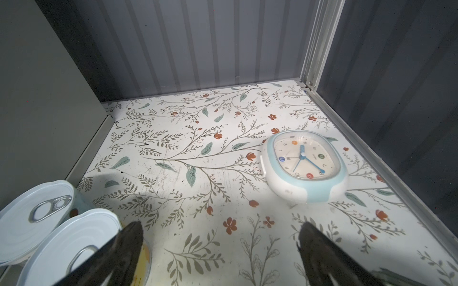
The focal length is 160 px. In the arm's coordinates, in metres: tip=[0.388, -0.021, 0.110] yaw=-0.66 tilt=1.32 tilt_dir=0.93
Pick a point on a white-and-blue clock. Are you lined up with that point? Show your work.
White-and-blue clock: pixel (303, 165)
Spot straight below the gripper: (225, 273)
Gap right in the image ≈ 0.105 m
Gap up in the image ≈ 0.097 m
Image right, in the arm's axes = (cos(yaw), sin(yaw)) = (cos(-0.66), sin(-0.66)) = (0.790, -0.613)
Image up, in the arm's axes = (-sin(yaw), cos(yaw)) = (0.613, 0.790)
Move = gap right × image right + gap up × image up = 0.105 × (0.790, -0.613) + 0.097 × (0.613, 0.790) = (0.142, 0.012) m
Goal = tip + move = (0.388, -0.021) + (0.142, 0.012) = (0.530, -0.009) m
Distance to move = √(0.142² + 0.012²) = 0.143 m
Lined up (within 0.02 m)? 0.143 ≥ 0.02, so no
